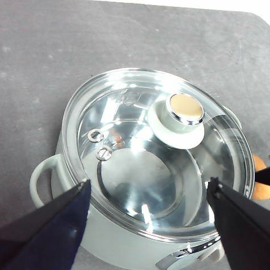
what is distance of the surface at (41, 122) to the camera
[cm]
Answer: Looks like 44.4 centimetres.
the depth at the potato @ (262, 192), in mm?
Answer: Roughly 441 millimetres.
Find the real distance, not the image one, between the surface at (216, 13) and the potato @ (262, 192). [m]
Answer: My estimate is 0.735 metres.
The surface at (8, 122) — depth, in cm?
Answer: Maybe 42.8 centimetres.
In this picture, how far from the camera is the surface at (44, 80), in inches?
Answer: Looks like 19.7 inches.
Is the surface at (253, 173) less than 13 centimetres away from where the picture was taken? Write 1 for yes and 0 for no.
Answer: 0
